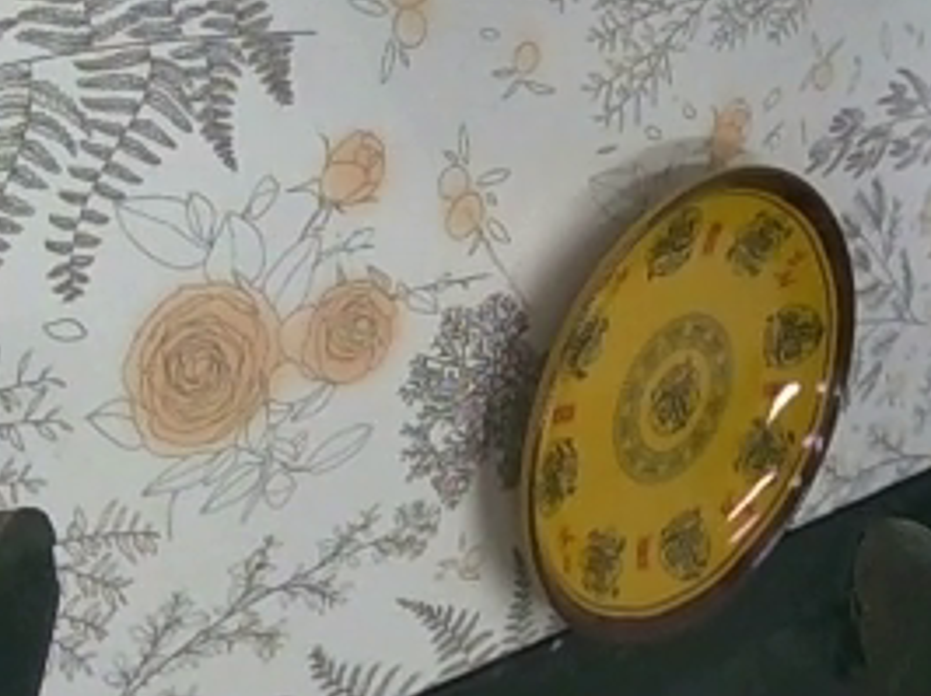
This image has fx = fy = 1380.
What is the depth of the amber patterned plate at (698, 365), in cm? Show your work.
Real size ≈ 14.8 cm
Edges: (611, 633), (766, 169)
Size in the image = √((766 − 611)² + (633 − 169)²) = 489 px
Depth = focal length × real size ÷ size in the image = 1380 × 14.8 ÷ 489 = 41.8 cm
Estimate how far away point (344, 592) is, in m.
0.359
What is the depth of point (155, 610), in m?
0.320
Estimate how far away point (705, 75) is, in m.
0.393
